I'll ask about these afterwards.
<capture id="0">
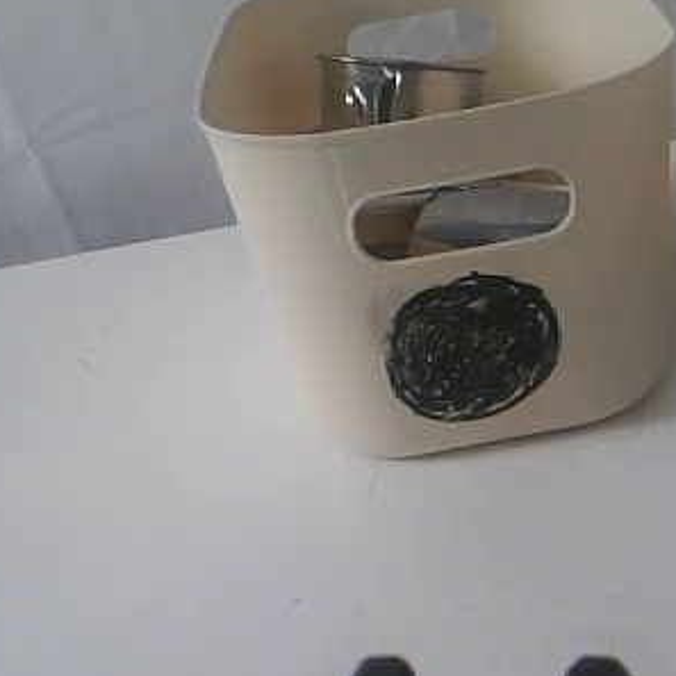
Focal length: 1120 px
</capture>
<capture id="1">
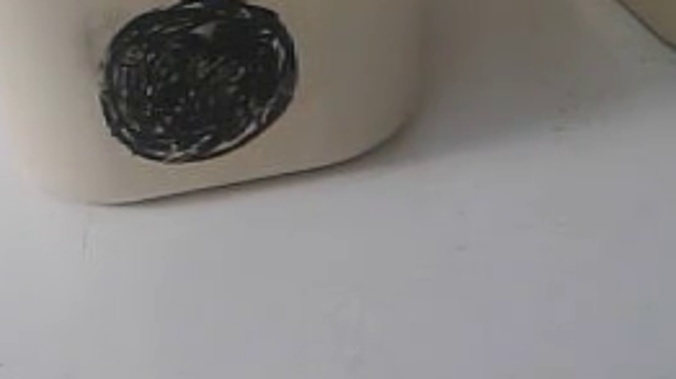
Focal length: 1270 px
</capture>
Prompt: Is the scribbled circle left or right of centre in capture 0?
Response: right

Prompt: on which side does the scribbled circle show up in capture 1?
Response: left

